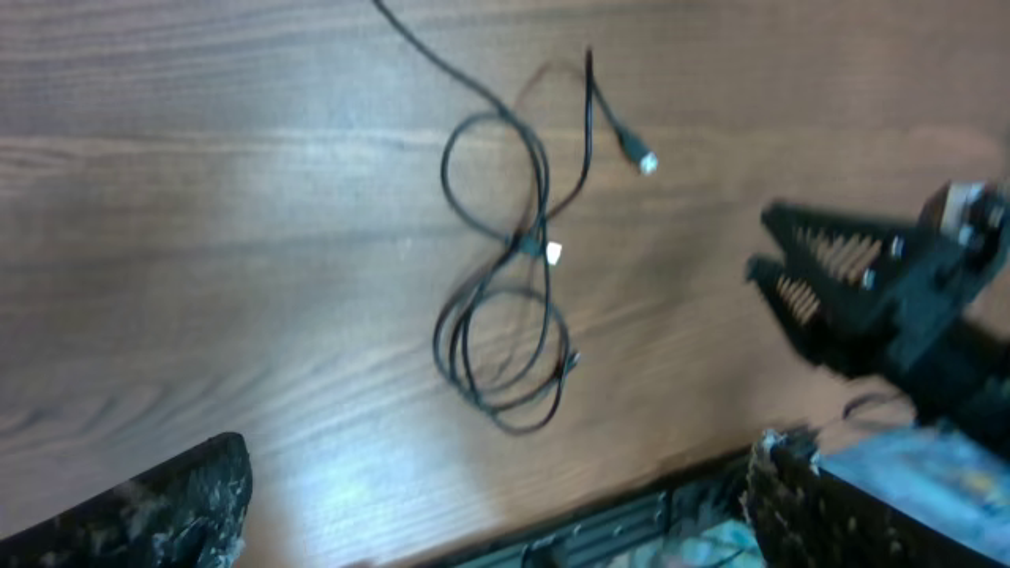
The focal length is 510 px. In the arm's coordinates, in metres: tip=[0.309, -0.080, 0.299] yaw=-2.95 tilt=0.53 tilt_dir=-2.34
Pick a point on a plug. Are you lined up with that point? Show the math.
Plug: pixel (639, 155)
Spot straight below the gripper: (320, 266)
Offset right in the picture ≈ 0.282 m
Offset up in the picture ≈ 0.091 m
Picture right, in the arm's axes = (cos(yaw), sin(yaw)) = (cos(-2.95), sin(-2.95)) = (-0.982, -0.190)
Picture up, in the arm's axes = (-sin(yaw), cos(yaw)) = (0.190, -0.982)
Move = offset right × picture right + offset up × picture up = 0.282 × (-0.982, -0.190) + 0.091 × (0.190, -0.982) = (-0.260, -0.143) m
Goal = tip + move = (0.309, -0.080) + (-0.260, -0.143) = (0.049, -0.223) m
Length of the move = √((-0.260)² + (-0.143)²) = 0.297 m
Lined up (within 0.02 m)? 0.297 ≥ 0.02, so no
